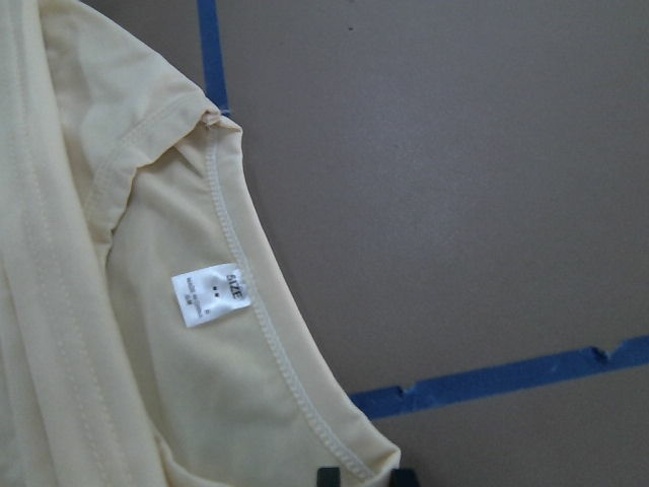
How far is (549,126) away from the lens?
0.219 m

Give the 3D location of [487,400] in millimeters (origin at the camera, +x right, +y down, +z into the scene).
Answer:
(58, 56, 167)

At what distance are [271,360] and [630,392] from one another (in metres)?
0.130

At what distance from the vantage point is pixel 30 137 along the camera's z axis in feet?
0.670

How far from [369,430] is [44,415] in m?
0.110

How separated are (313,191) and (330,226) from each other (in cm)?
1.9

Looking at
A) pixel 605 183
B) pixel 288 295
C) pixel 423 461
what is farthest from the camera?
pixel 605 183

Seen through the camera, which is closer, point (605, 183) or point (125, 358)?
point (125, 358)

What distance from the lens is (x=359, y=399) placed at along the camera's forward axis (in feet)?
0.556

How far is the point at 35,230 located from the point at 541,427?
7.94 inches

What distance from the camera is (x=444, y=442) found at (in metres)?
0.161

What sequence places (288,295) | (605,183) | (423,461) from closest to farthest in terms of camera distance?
(423,461) → (288,295) → (605,183)

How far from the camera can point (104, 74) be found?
22.8 cm

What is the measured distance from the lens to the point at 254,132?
22.2 centimetres

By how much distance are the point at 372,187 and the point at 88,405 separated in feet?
0.452

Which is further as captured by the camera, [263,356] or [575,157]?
[575,157]

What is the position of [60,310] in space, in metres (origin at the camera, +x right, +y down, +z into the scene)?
(-0.097, 0.025, 0.171)

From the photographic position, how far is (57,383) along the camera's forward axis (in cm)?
16.1

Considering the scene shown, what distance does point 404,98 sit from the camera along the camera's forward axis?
0.748 feet

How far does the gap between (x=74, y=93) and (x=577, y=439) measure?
0.852 ft

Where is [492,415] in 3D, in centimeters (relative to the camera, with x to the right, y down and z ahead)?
(5.9, 6.1, 16.5)

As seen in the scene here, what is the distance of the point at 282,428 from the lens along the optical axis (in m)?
0.162

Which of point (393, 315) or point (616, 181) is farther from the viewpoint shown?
point (616, 181)
